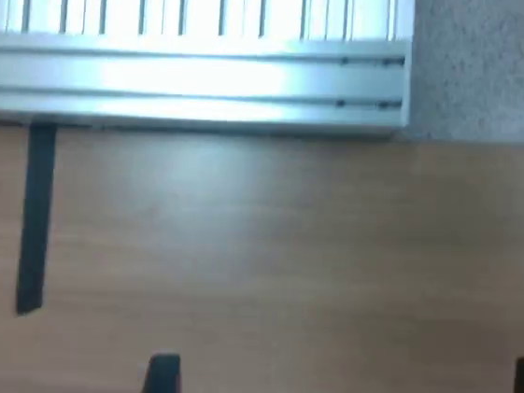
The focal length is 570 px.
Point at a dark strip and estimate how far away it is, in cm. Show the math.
Location: (41, 147)
Opposite edges: (23, 218), (49, 220)
Size in pixels = √((49 - 23)² + (220 - 218)²) = 26 px
Physical size ≈ 2.3 cm
Distance from the camera = focal length × physical size / size in pixels = 570 × 2.3 / 26 = 50.4 cm
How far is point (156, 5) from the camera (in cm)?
42.6
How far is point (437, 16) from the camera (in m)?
1.155
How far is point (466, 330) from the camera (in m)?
0.442
